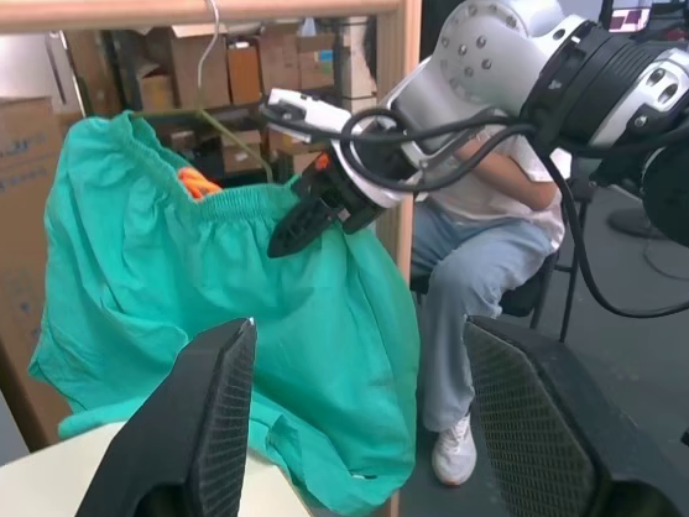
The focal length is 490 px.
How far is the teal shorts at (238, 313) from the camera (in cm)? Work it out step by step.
Real size ~ 34.0 cm
Opposite edges: (46, 261), (417, 363)
Apparent size = sqrt((417 - 46)**2 + (363 - 261)**2) = 385 px
Distance = focal length * real size / apparent size = 490 * 34.0 / 385 = 43.3 cm
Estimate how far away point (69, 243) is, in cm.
42.9
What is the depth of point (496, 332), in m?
0.09
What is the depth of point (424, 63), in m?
0.32
